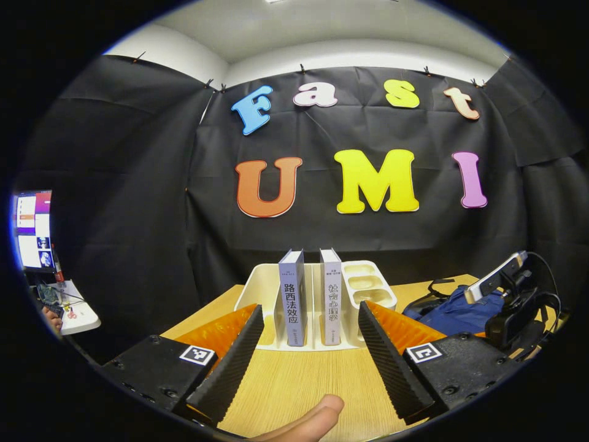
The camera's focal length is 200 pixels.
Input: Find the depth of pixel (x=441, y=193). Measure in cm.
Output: 63.3cm.
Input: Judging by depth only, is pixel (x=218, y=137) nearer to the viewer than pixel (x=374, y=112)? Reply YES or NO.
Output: NO.
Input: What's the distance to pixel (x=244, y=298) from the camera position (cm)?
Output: 41.8cm.
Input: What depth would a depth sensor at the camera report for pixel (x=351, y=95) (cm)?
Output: 76.0cm.
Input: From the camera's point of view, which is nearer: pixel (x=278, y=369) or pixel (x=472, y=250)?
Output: Pixel (x=278, y=369).
